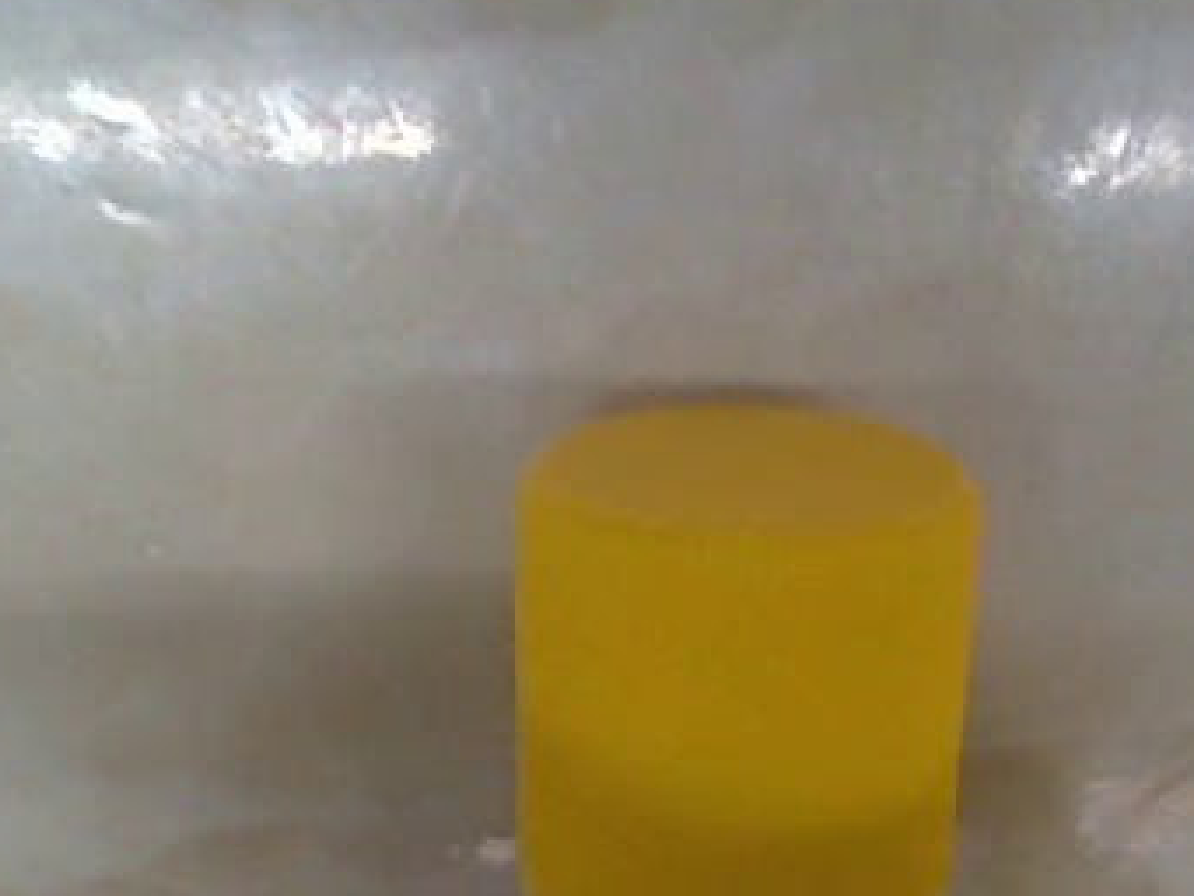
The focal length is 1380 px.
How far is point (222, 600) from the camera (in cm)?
9.0
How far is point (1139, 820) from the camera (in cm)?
9.8
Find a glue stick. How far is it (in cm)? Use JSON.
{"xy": [751, 747], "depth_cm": 6.8}
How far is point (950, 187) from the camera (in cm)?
8.2
